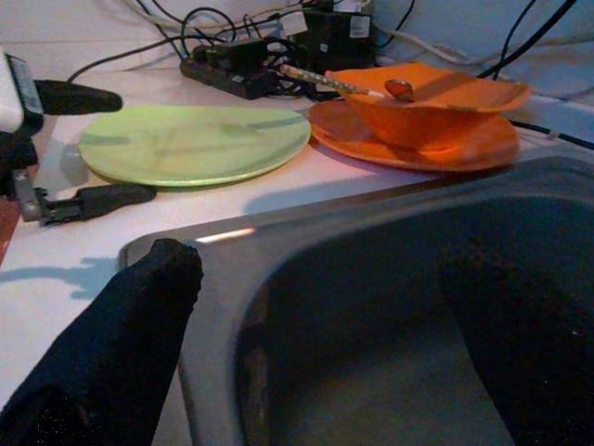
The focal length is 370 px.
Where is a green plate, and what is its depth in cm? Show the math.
Location: (143, 144)
Endpoints: (80, 144), (302, 149)
Size in pixels = √((302 − 80)² + (149 − 144)²) = 222 px
Real size ≈ 21.3 cm
Depth = focal length × real size / size in pixels = 370 × 21.3 / 222 = 35.5 cm
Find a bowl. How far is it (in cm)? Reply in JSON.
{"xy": [442, 120], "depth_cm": 32.2}
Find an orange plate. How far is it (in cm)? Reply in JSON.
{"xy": [492, 146], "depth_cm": 36.8}
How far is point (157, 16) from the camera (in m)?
0.70
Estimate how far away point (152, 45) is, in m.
0.71
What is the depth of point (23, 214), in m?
0.23
